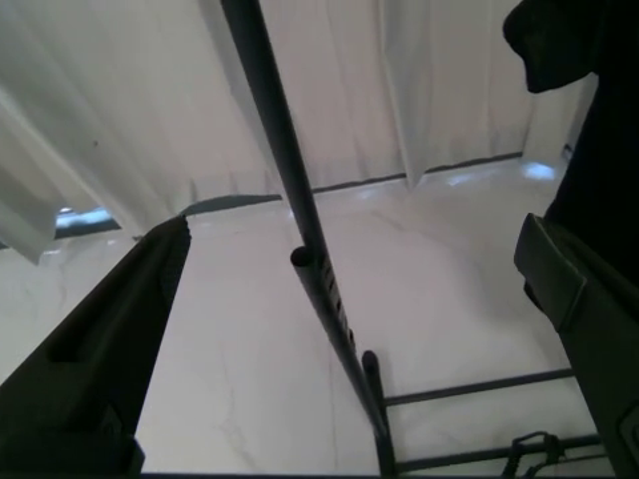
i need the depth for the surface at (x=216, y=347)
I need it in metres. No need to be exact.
About 1.22 metres.
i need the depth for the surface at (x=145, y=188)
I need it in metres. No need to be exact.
About 1.42 metres.
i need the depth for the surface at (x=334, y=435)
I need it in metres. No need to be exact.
About 1.02 metres.
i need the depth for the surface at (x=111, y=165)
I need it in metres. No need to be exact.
About 1.30 metres.
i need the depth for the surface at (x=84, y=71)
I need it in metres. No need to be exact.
About 1.08 metres.
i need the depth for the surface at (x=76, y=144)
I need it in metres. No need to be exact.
About 1.19 metres.
